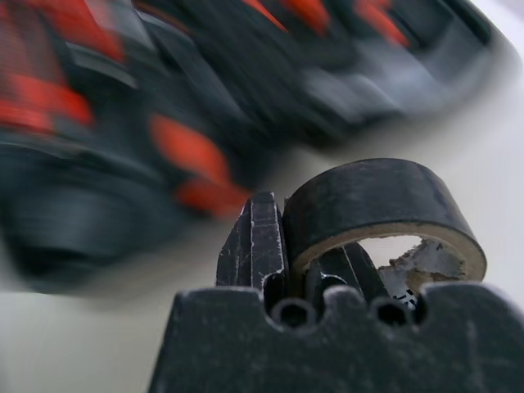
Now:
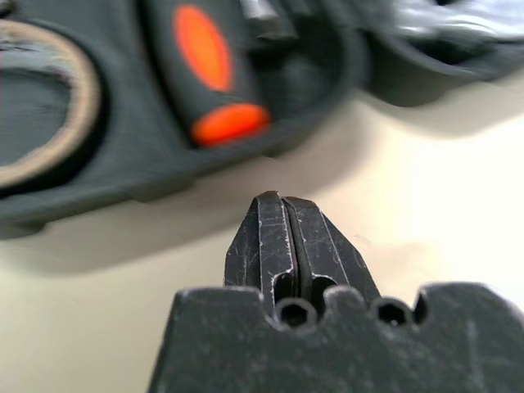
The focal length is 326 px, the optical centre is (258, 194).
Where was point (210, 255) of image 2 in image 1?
hidden
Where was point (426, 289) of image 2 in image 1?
on the gripper
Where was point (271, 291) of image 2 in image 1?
on the gripper
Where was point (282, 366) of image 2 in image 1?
on the gripper
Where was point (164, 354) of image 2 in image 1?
on the gripper
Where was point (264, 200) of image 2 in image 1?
on the gripper
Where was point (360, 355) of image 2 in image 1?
on the gripper
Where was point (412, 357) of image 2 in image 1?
on the gripper
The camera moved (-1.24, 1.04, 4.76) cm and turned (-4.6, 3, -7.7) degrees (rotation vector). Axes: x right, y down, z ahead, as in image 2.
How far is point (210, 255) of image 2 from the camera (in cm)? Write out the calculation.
In image 1: hidden, so can't triangulate
Depth by eye: about 10.3 cm
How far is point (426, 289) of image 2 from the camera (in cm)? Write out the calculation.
In image 1: it moves with the camera, so can't triangulate
Depth by eye: about 5.3 cm
